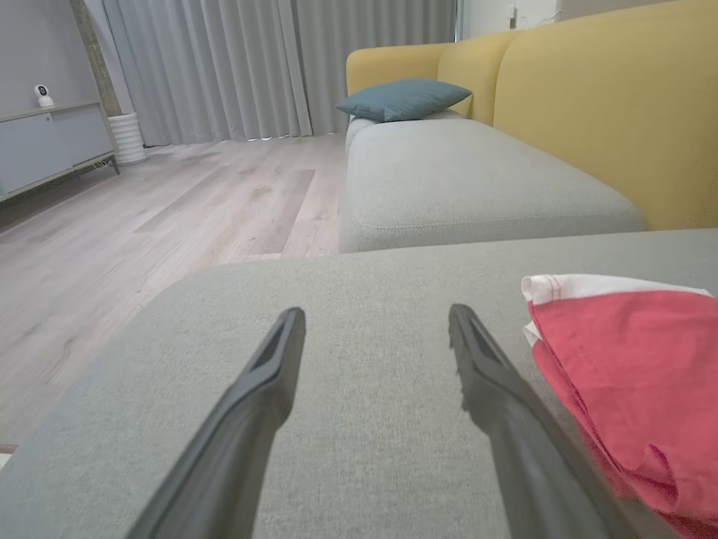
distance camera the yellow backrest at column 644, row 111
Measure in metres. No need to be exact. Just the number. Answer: 0.68
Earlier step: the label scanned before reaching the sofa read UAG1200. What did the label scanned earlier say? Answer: UAG1200
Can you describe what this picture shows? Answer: A two-fingered gripper is over a grey sofa seat with a red and white cloth on the right, and a yellow sofa back, a blue cushion, a wooden floor and grey curtains are further away.
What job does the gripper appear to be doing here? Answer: Probably picking up or folding cloth
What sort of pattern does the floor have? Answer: It has a pale wood-grain look, laid out in long planks.
